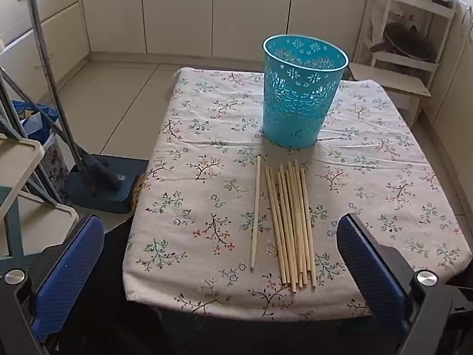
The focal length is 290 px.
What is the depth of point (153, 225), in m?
0.36
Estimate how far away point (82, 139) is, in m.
1.13
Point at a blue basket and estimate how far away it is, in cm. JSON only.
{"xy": [305, 69], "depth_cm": 37.4}
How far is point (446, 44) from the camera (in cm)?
97.5
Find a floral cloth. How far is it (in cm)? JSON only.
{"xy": [190, 239], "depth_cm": 34.4}
